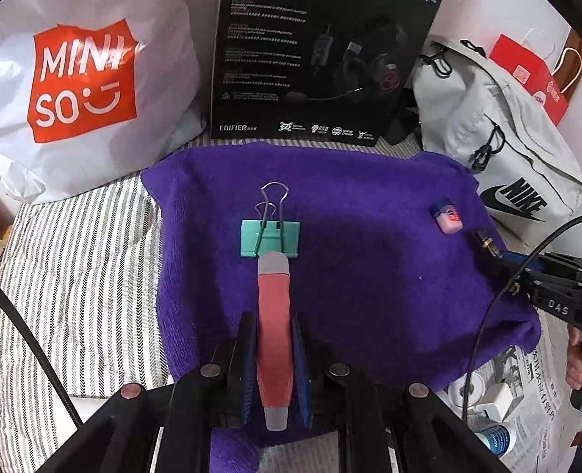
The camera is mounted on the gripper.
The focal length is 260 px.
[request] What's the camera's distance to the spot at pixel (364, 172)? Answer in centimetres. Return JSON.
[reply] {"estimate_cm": 24.3}
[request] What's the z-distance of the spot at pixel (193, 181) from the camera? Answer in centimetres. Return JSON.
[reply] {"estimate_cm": 18.1}
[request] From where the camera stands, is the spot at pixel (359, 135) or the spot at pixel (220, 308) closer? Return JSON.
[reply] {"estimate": "spot at pixel (220, 308)"}
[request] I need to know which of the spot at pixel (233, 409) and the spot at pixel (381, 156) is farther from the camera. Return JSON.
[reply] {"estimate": "spot at pixel (381, 156)"}
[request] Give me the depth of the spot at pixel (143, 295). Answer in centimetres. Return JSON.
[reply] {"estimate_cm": 15.6}
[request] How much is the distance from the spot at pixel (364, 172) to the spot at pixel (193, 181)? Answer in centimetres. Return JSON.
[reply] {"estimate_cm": 15.8}
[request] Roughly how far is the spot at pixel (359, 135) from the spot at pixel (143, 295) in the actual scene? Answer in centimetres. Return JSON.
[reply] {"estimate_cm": 29.0}
